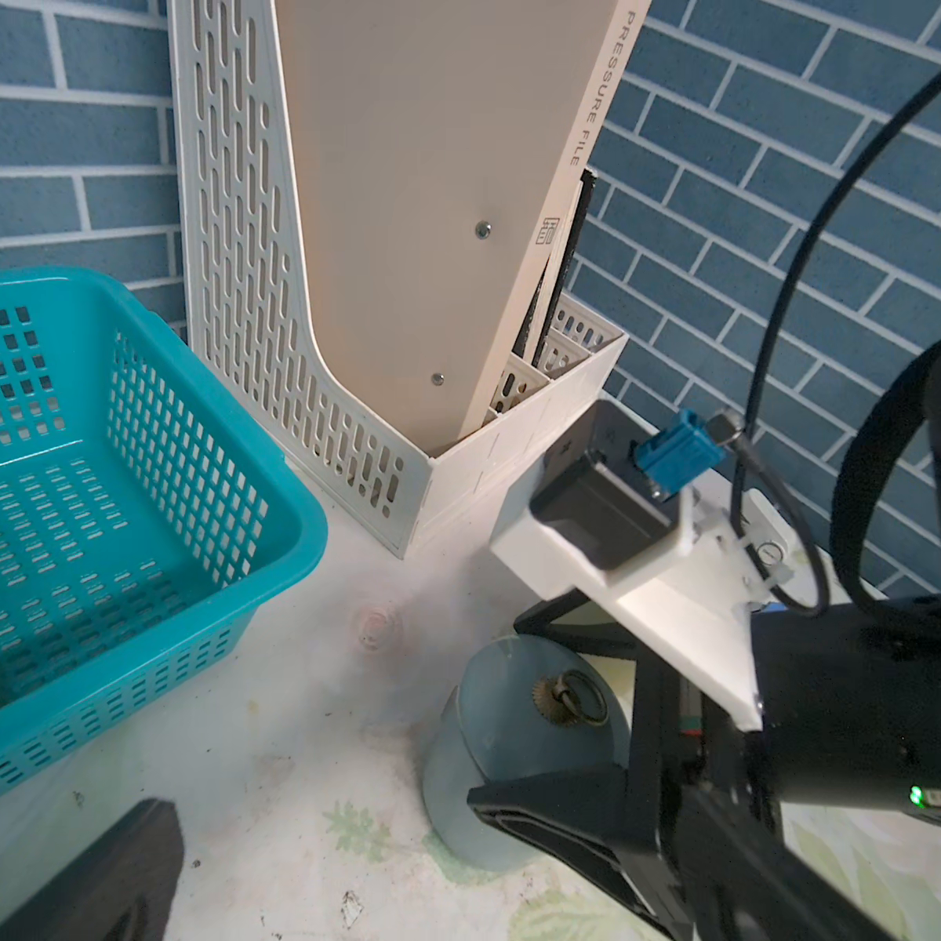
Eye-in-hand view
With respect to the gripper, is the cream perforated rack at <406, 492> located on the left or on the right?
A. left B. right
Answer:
A. left
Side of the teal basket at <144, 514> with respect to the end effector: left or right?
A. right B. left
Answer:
B. left
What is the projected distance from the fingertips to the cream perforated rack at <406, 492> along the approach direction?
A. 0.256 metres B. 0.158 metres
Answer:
A. 0.256 metres
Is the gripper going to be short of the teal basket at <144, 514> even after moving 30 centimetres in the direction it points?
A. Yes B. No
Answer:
B. No
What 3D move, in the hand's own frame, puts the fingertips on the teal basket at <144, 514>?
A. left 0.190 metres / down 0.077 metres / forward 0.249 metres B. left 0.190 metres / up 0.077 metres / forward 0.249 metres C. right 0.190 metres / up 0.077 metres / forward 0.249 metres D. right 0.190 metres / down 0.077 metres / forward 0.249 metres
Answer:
A. left 0.190 metres / down 0.077 metres / forward 0.249 metres
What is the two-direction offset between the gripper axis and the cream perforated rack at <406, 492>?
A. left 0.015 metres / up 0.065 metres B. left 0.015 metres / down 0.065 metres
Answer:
B. left 0.015 metres / down 0.065 metres
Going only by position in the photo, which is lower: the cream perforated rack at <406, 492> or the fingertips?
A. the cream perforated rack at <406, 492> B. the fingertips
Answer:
B. the fingertips
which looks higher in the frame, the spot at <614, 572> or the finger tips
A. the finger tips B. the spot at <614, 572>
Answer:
B. the spot at <614, 572>
